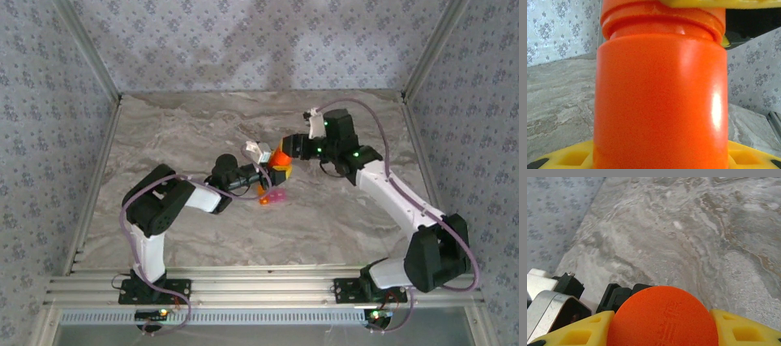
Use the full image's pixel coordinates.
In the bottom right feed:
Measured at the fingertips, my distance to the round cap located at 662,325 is 0.6 inches.
